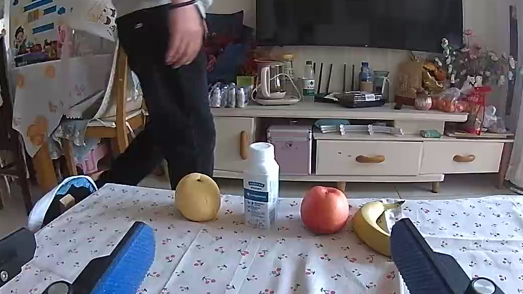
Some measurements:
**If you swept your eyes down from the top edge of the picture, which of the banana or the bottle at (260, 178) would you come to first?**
the bottle

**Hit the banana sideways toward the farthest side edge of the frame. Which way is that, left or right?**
left

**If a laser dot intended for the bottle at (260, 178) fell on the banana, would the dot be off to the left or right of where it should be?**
right

